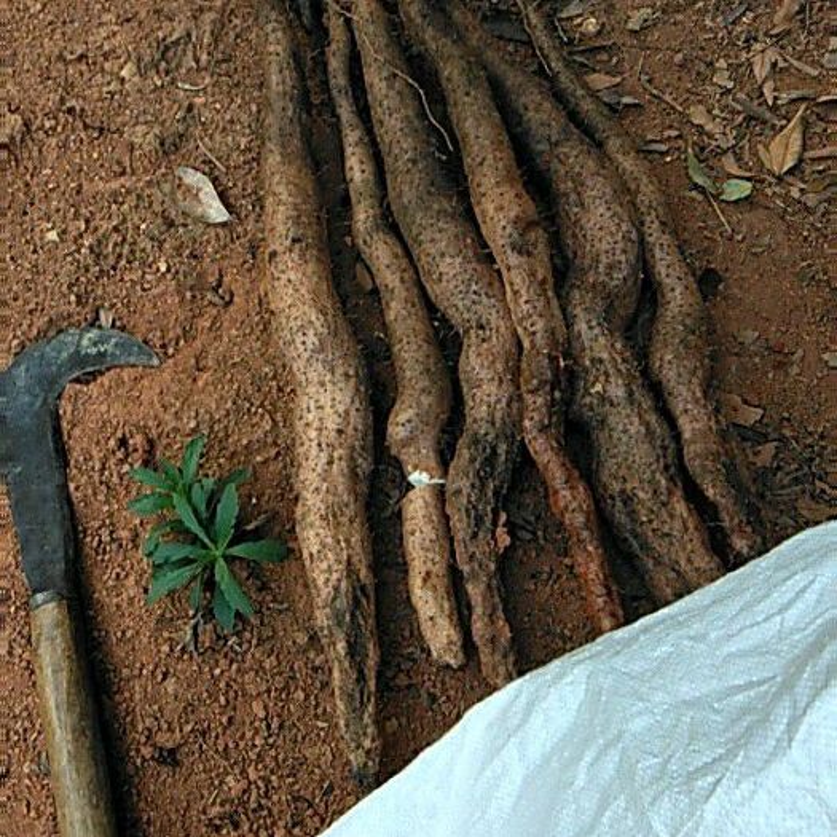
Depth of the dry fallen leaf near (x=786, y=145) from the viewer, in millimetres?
It's about 1970 millimetres away.
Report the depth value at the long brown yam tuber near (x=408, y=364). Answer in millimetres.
Around 1819 millimetres.
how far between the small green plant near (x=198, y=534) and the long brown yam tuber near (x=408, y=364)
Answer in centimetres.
approx 26.3 centimetres
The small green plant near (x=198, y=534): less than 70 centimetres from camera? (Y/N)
N
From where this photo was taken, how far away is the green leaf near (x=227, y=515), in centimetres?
The camera is 174.1 centimetres from the green leaf near (x=227, y=515).
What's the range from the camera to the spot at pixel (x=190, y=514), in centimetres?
Its depth is about 174.4 centimetres.
